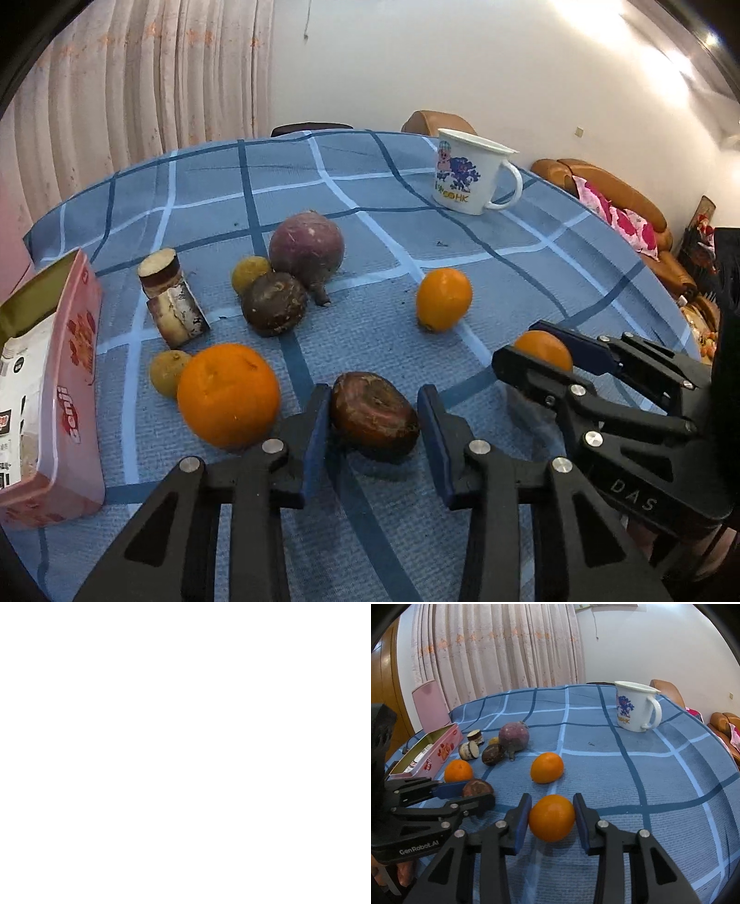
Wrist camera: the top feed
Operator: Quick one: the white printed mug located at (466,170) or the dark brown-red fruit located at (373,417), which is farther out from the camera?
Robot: The white printed mug.
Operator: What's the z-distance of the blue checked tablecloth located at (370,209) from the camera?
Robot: 28.4 centimeters.
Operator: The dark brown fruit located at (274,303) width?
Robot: 3.6 centimeters.
